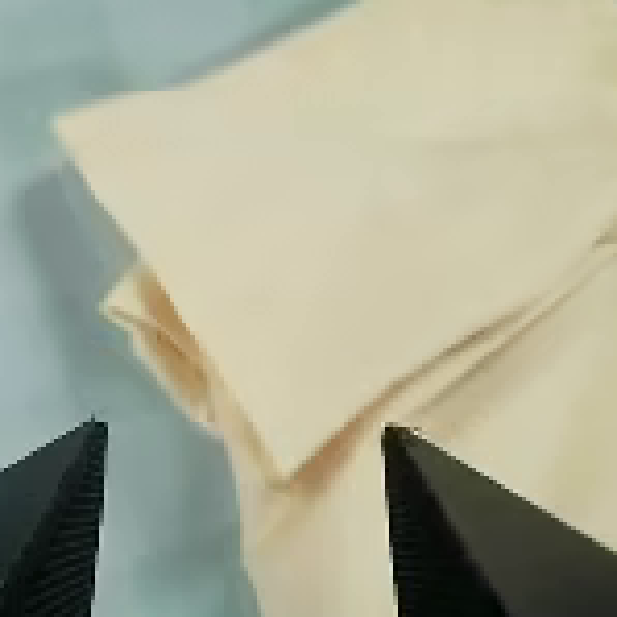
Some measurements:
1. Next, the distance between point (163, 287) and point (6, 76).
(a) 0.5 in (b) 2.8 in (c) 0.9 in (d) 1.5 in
b
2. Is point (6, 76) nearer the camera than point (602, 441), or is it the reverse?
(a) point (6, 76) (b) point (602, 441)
a
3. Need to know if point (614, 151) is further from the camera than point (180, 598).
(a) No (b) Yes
b
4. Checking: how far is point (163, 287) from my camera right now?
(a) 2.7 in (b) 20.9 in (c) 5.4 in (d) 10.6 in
d
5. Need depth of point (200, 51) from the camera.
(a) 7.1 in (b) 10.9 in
b
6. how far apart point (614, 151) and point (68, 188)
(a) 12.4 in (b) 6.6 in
b
